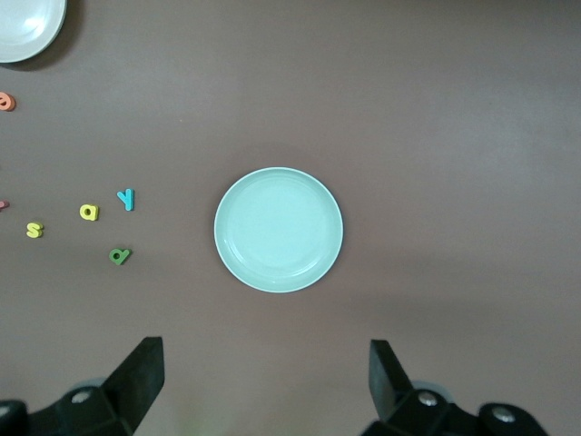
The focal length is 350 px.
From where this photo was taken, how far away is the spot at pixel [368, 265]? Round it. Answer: 23 inches
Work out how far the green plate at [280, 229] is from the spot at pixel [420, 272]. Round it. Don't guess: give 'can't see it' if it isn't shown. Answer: 10 inches
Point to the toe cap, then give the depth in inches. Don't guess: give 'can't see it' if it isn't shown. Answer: can't see it
